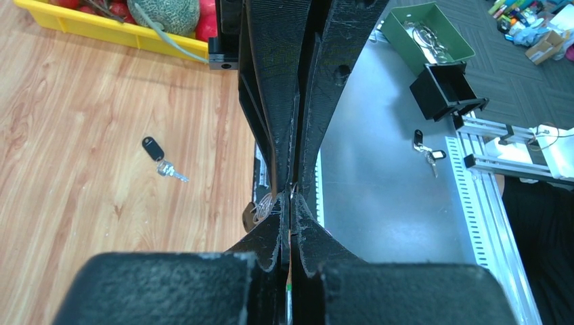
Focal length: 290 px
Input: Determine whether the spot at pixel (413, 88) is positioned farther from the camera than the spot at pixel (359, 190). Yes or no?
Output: yes
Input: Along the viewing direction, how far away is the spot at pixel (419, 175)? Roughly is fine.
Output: about 645 millimetres
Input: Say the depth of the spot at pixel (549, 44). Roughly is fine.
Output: about 2718 millimetres
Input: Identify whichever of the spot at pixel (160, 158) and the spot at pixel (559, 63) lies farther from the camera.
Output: the spot at pixel (559, 63)
